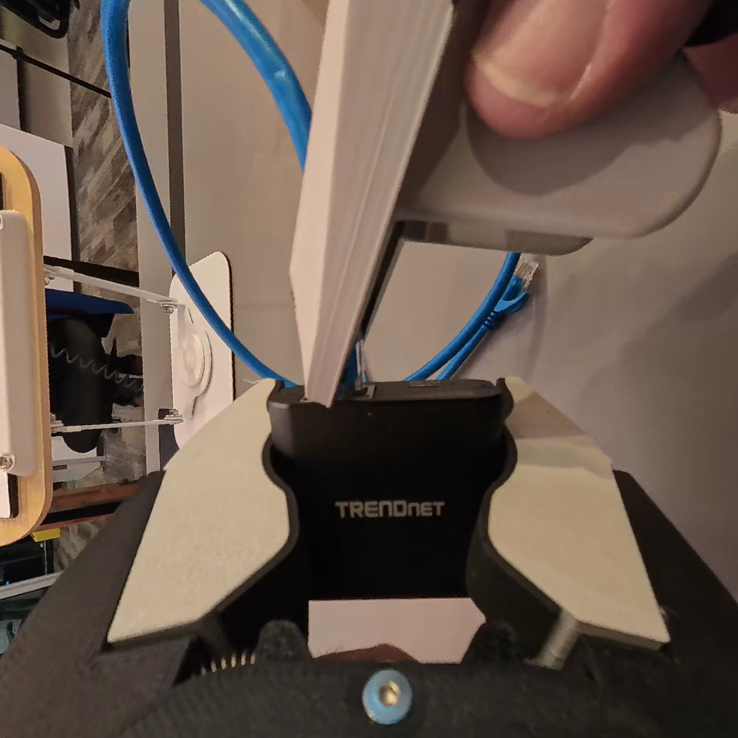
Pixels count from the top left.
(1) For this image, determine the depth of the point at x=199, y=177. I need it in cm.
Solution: 50.9
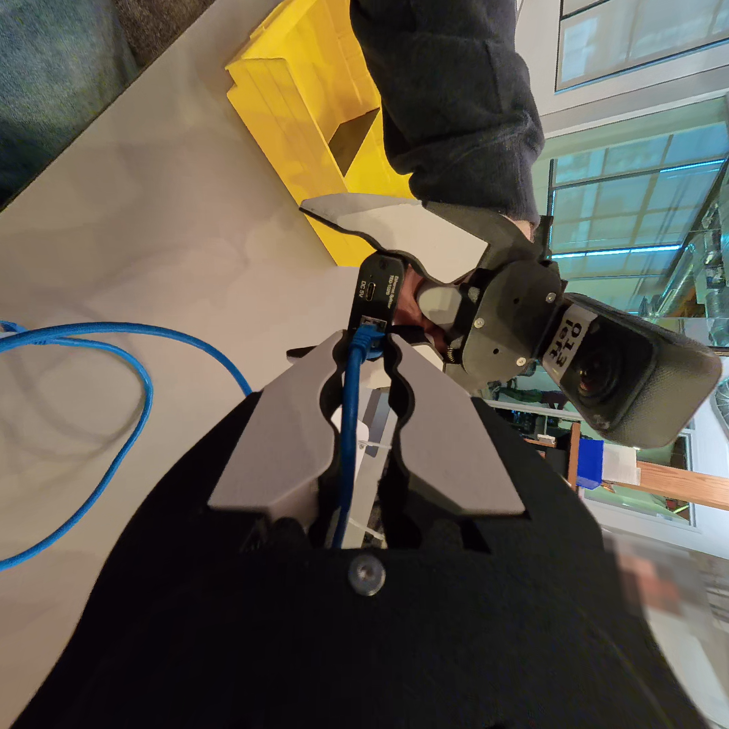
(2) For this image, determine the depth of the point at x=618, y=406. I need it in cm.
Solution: 11.6
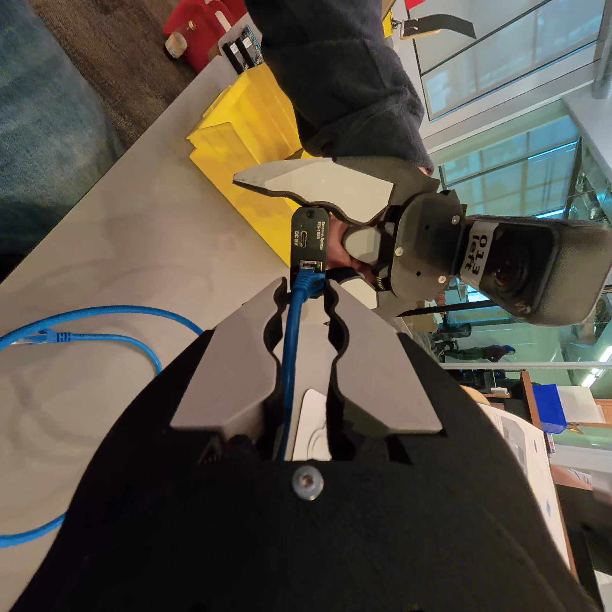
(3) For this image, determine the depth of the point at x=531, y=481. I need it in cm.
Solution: 48.8
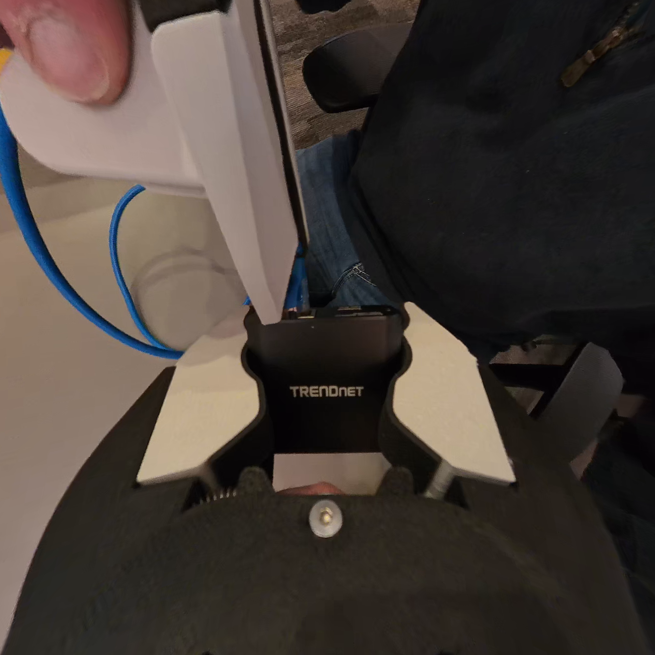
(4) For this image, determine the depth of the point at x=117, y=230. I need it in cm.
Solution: 27.1
